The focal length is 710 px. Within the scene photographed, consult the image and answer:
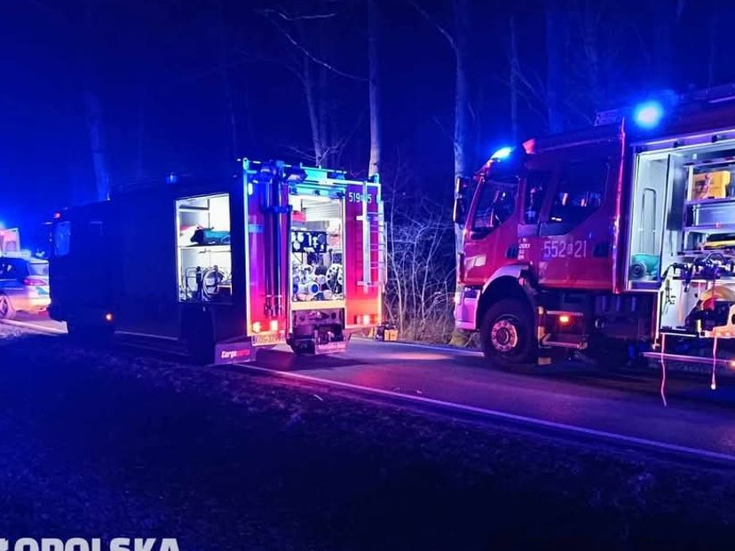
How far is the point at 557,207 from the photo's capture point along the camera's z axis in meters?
9.81

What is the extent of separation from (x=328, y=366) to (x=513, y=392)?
3.25m

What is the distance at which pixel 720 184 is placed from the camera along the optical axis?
27.8 ft

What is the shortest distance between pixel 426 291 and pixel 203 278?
6.75m

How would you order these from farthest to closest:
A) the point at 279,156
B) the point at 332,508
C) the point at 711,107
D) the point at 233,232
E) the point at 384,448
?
the point at 279,156 > the point at 233,232 > the point at 711,107 > the point at 384,448 > the point at 332,508

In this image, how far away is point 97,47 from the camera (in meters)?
26.8

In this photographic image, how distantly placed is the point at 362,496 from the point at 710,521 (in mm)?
2308

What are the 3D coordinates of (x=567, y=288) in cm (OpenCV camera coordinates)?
(272, 18, 962)

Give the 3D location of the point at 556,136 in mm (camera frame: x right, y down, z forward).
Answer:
(2628, -1942, 9855)

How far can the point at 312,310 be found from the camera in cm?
1106

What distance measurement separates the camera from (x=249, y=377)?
9.92m

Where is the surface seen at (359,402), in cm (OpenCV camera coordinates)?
(-9, 144, 810)

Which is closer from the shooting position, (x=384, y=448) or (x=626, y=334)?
(x=384, y=448)

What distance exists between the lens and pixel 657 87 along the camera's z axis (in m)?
15.2

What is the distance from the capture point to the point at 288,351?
12777 millimetres

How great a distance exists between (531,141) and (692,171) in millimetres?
2339

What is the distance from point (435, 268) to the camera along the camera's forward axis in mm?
17652

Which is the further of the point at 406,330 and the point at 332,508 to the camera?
the point at 406,330

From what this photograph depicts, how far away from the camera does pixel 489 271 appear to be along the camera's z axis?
35.2ft

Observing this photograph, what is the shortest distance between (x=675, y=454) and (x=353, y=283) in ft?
20.7

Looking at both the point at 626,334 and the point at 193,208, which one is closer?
the point at 626,334

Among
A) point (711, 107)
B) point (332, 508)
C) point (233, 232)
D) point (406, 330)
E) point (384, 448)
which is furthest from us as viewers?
point (406, 330)

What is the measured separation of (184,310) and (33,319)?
31.6 feet
